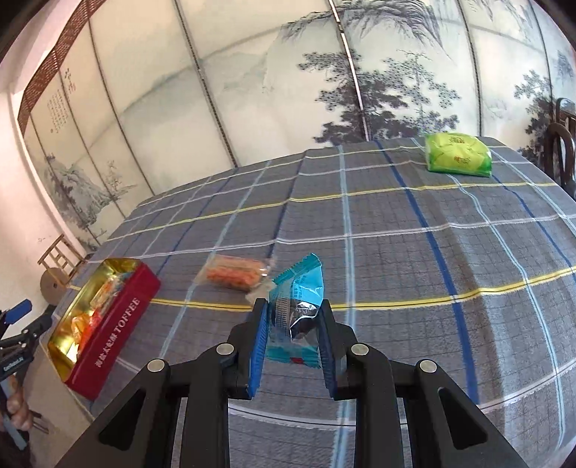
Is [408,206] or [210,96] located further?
[210,96]

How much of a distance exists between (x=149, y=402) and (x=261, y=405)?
143 millimetres

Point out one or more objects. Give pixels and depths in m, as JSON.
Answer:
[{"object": "tin", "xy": [114, 329], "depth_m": 0.228}, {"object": "green packet", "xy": [458, 153], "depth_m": 0.314}, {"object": "teal snack packet", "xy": [299, 292], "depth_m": 0.112}]

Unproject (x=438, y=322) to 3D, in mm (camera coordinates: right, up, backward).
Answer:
(134, -77, -161)

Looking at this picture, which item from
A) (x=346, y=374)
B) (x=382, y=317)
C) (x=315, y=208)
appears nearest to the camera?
(x=346, y=374)

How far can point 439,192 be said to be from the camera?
11.93 inches

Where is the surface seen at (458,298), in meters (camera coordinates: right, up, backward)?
(0.163, -0.059, -0.169)

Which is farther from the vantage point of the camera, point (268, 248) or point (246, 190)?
point (246, 190)

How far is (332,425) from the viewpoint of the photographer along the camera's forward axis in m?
0.123

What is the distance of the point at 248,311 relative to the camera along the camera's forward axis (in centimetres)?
23.7

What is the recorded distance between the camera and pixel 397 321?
0.580 ft

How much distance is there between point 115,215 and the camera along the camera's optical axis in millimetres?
1239

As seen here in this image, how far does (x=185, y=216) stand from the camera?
20.13 inches

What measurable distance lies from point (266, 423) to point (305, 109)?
0.782 m

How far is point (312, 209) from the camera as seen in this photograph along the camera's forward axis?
0.365 m

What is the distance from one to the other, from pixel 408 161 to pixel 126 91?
1.096 m

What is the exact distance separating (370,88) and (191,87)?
623mm

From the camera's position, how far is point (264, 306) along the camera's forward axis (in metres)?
0.108
